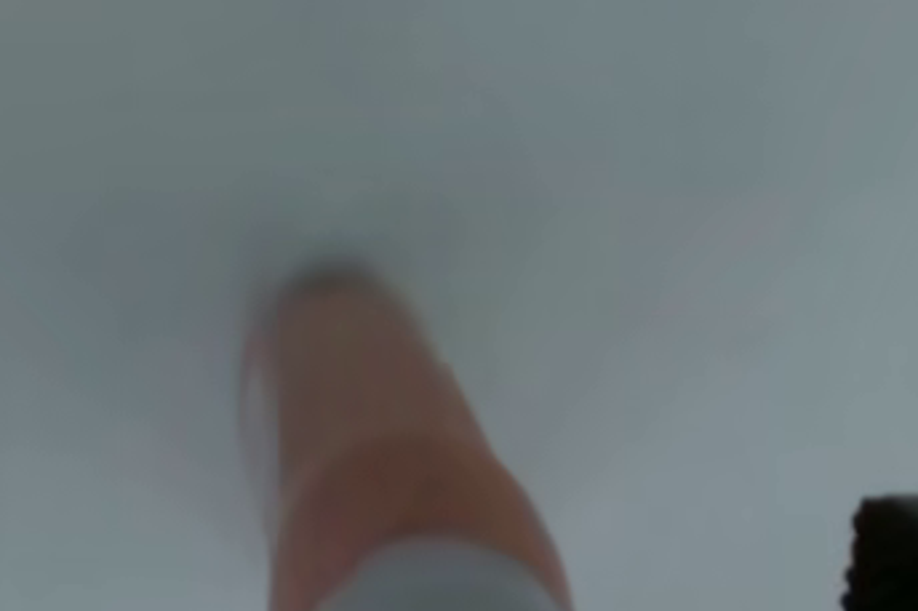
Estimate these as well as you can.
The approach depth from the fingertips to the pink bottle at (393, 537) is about 26 millimeters.
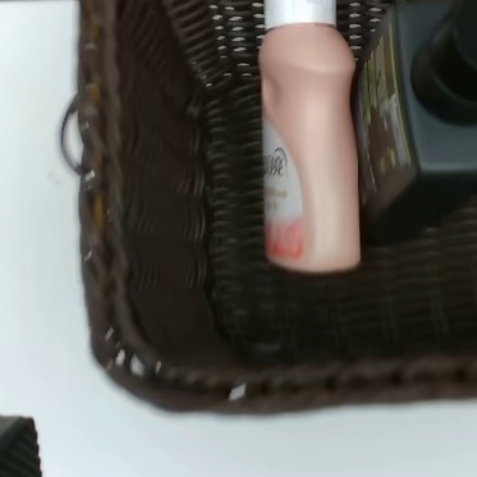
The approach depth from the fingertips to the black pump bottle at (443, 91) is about 125 millimeters.
